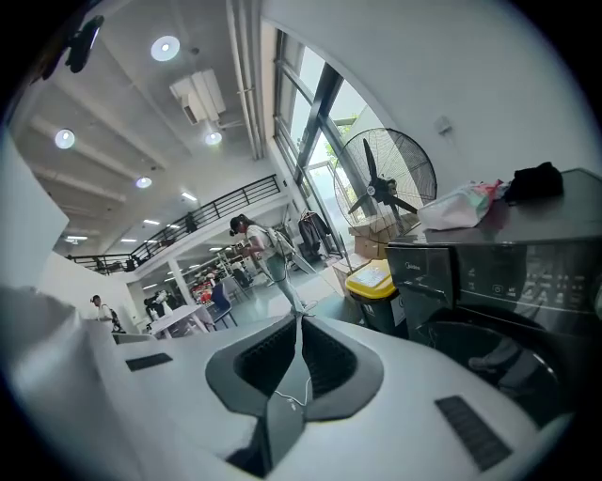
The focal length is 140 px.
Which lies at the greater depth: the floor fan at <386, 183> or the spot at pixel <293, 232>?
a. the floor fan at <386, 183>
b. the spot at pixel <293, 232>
b. the spot at pixel <293, 232>
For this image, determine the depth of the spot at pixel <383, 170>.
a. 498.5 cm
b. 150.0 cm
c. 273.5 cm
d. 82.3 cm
d. 82.3 cm
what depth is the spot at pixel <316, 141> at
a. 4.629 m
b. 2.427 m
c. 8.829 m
b. 2.427 m
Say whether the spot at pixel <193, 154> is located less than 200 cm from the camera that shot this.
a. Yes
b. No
b. No
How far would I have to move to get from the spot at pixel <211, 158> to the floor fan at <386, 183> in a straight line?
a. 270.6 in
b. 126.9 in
a. 270.6 in
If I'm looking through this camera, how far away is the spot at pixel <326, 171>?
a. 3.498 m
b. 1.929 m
a. 3.498 m
